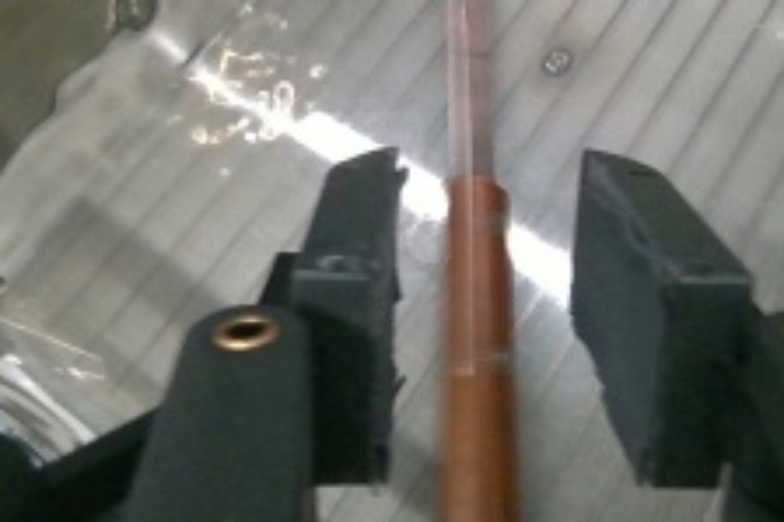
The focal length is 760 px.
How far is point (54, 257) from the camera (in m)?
0.17
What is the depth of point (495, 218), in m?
0.17
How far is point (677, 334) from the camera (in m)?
0.07
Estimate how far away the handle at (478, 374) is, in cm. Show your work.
Actual size ≈ 1.2 cm
Edge pixels: (449, 374), (509, 374)
Apparent size = 509 - 449 = 60 px
Depth = focal length · actual size / apparent size = 760 · 1.2 / 60 = 15.2 cm
